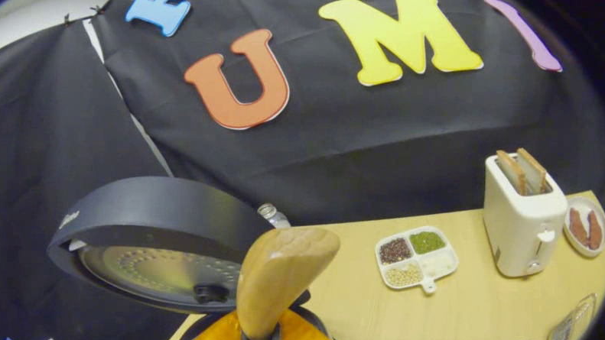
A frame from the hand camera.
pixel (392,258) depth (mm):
462
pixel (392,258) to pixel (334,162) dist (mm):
331
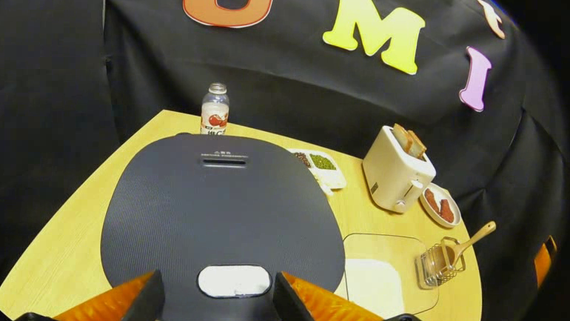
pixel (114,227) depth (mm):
154
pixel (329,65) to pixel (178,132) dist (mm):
502
